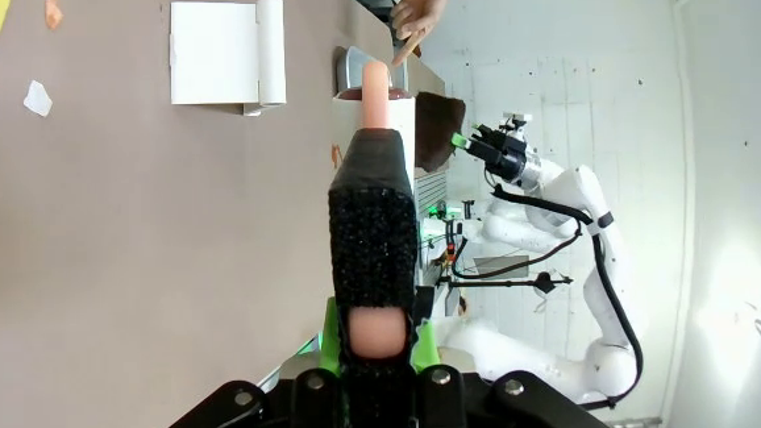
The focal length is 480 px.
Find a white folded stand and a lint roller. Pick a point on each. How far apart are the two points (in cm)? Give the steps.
White folded stand: at (228, 54), depth ≈ 45.2 cm
Lint roller: at (373, 228), depth ≈ 9.2 cm
Gap across the image ≈ 16.9 cm
Depth gap = 45.2 - 9.2 = 36.0 cm
Straight-line distance = √(gap across the image² + depth gap²) = √(16.9² + 36.0²) = 39.8 cm
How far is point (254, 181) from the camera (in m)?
0.575
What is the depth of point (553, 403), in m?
0.082
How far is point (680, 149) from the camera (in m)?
3.202
